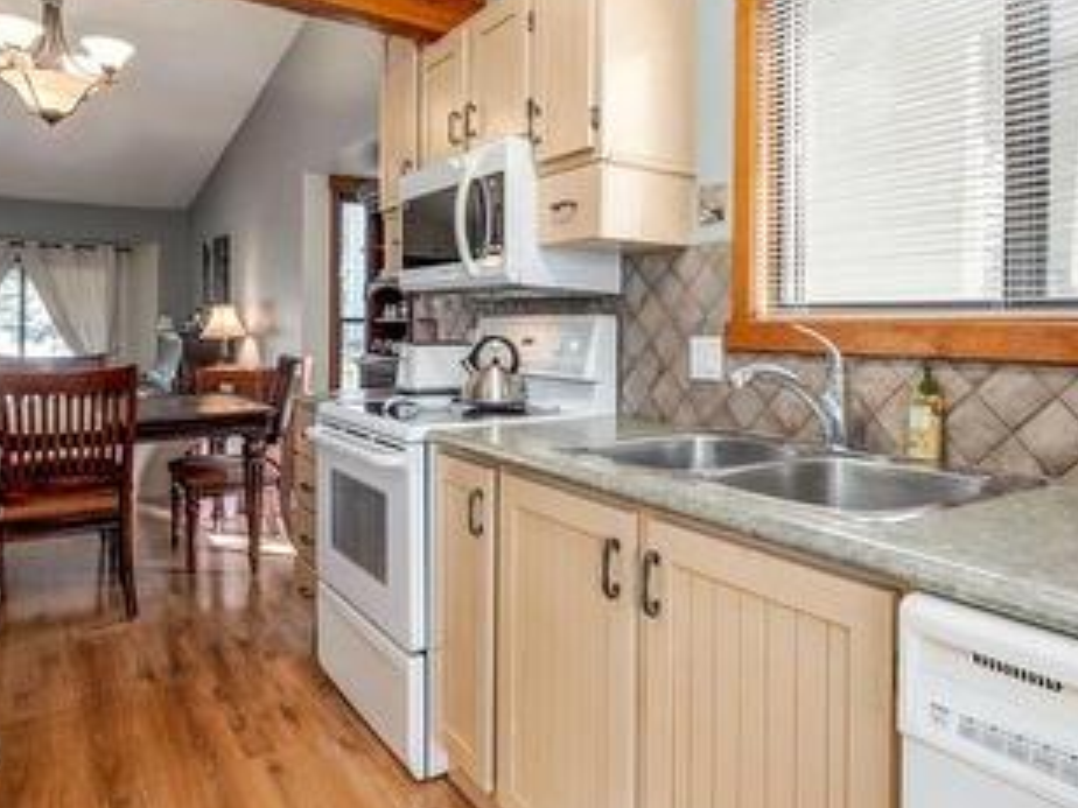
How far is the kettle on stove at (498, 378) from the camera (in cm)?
237.7
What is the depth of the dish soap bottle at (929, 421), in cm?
158.1
